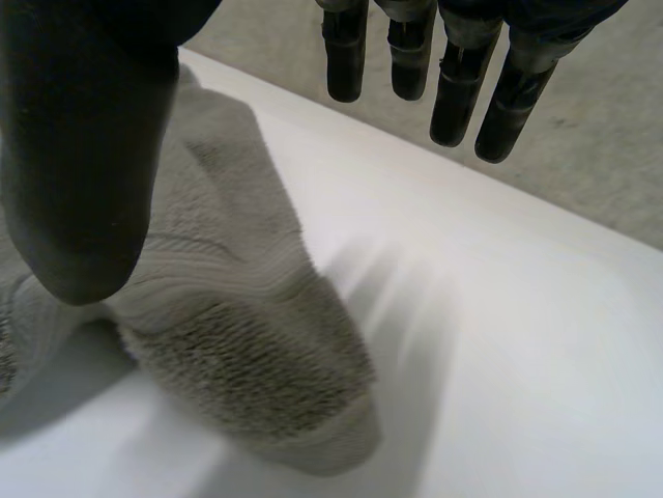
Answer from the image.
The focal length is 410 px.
Q: Estimate the distance between the camera and the spot at (633, 198). (Unit: meters) Leave out the unit.
A: 0.564
Q: what is distance of the spot at (416, 139) to the camera
(Unit: meters) Leave out the unit.
A: 0.653
Q: What's the depth to the spot at (559, 110)? (Unit: meters) Leave out the unit.
A: 0.560
